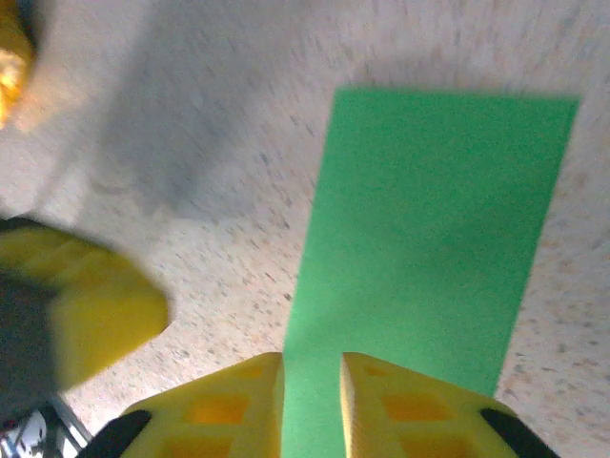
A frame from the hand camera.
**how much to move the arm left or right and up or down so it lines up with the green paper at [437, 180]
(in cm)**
Right: 5.0 cm, up: 2.5 cm

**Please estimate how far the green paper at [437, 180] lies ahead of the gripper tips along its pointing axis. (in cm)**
7.5 cm

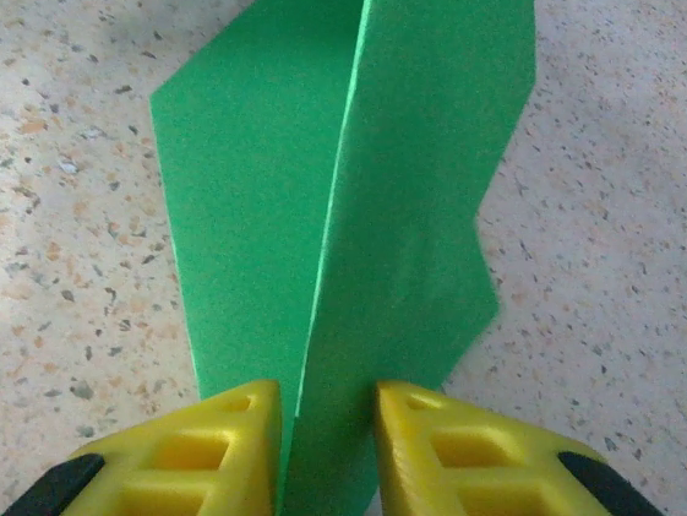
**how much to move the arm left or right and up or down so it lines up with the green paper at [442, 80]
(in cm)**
Right: 2.3 cm, up: 5.6 cm

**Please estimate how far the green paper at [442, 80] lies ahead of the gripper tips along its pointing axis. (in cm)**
3.2 cm

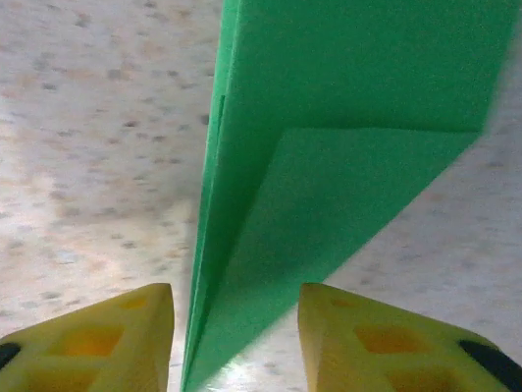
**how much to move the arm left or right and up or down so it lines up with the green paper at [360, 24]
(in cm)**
Right: 3.4 cm, up: 5.9 cm

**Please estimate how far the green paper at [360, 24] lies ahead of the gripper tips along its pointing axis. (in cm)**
4.1 cm

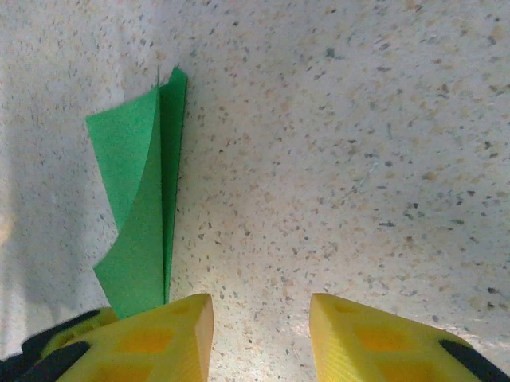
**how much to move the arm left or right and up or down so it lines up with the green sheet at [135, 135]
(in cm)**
Left: 7.3 cm, up: 2.2 cm

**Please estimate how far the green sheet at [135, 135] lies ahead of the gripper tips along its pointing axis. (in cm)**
11.2 cm

